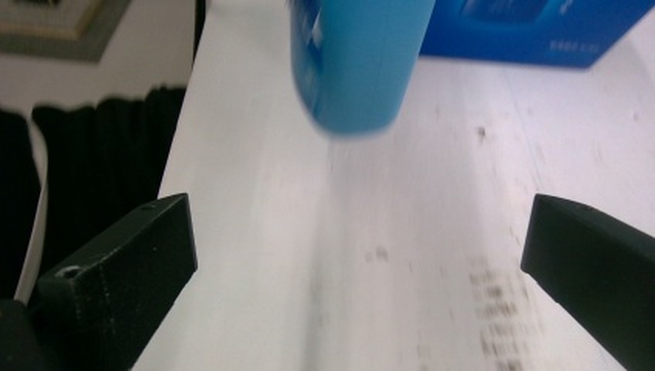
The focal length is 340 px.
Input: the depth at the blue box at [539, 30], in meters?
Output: 0.29
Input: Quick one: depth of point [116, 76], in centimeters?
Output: 118
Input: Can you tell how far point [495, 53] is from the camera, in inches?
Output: 12
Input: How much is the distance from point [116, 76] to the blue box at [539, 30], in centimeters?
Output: 131
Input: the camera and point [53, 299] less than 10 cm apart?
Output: Yes
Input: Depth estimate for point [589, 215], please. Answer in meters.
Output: 0.08
